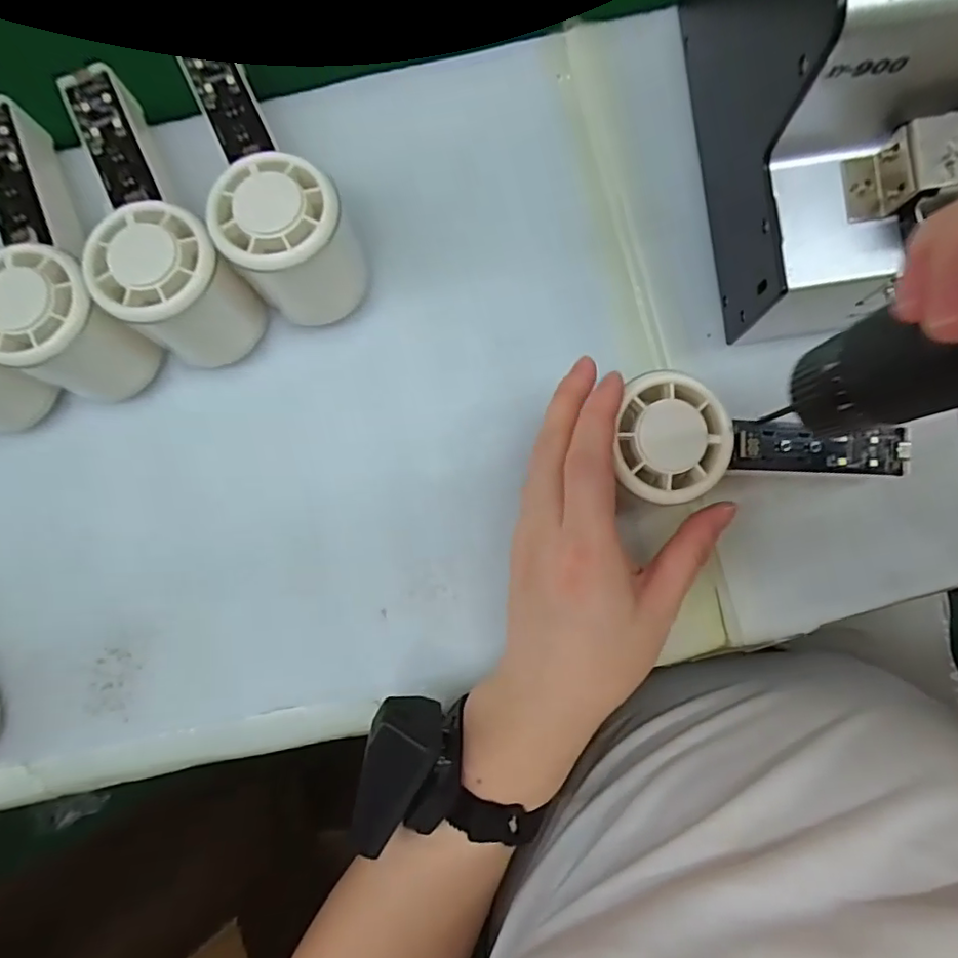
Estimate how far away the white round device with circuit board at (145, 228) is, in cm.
29.1
